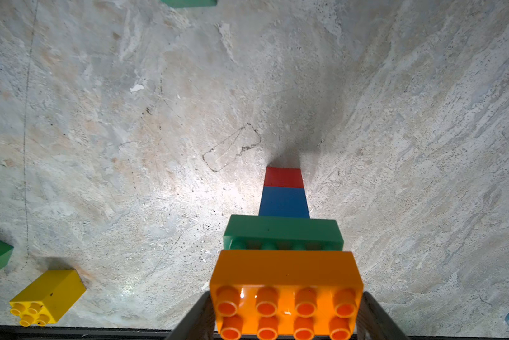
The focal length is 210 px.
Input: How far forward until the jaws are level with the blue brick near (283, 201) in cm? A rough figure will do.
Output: 6
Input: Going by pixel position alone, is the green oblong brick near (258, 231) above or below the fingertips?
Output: above
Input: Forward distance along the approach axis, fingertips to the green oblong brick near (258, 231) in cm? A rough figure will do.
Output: 3
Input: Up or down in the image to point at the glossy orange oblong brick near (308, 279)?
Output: up
